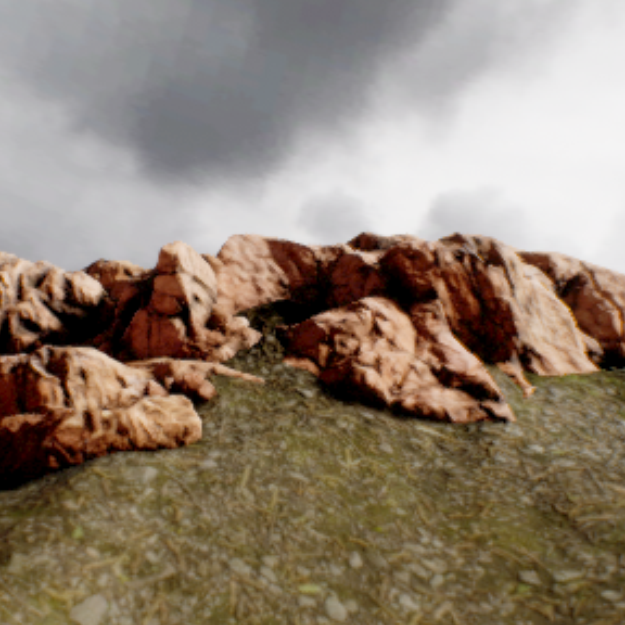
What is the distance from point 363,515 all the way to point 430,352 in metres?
18.9

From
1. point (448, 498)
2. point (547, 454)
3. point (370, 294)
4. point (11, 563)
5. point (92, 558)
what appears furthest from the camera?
point (370, 294)

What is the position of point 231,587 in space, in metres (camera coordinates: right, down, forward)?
(-3.14, 10.33, 26.25)

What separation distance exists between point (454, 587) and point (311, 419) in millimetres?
14577

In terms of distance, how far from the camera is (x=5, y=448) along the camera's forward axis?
3312 centimetres

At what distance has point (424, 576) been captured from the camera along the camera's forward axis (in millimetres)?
29216

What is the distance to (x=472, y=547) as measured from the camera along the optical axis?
31.5m

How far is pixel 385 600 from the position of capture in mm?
27283

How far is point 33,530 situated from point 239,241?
120 feet

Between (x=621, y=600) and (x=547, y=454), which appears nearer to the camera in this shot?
(x=621, y=600)

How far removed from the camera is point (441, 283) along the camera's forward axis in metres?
53.9

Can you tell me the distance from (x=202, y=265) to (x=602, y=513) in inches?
1288

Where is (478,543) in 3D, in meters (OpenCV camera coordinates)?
(7.29, 10.32, 31.85)

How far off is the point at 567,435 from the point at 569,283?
22.8m

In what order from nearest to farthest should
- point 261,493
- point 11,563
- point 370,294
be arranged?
point 11,563 < point 261,493 < point 370,294

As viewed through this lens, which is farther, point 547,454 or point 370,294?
point 370,294

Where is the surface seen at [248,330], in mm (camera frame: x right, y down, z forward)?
(-4819, 1378, 50565)

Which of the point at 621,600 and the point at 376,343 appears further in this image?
the point at 376,343

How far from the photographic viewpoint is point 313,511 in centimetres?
3227

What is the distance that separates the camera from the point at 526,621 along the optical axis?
26.6 metres

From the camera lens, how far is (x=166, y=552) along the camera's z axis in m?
27.2

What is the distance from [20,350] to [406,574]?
1363 inches

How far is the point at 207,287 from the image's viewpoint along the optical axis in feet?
175
